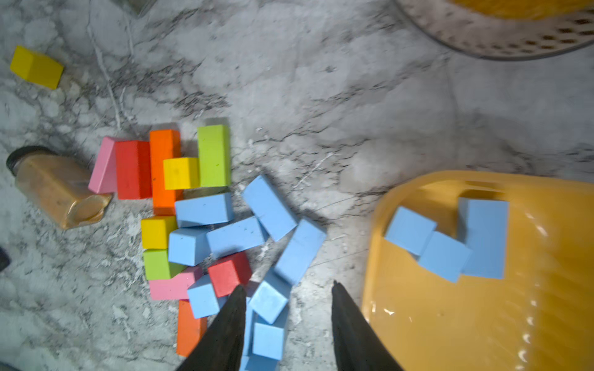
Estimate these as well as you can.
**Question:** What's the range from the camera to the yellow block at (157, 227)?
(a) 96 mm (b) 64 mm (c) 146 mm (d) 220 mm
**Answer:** (d) 220 mm

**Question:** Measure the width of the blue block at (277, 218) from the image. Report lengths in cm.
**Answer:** 3.2 cm

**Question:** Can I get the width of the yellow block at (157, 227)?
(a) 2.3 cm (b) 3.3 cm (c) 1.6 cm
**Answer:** (b) 3.3 cm

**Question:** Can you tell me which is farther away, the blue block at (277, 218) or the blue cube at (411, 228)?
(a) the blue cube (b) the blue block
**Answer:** (b) the blue block

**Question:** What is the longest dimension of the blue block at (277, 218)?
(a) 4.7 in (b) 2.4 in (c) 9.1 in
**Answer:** (b) 2.4 in

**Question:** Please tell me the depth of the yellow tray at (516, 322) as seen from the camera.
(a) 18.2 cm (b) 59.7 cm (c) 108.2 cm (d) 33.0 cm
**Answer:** (a) 18.2 cm

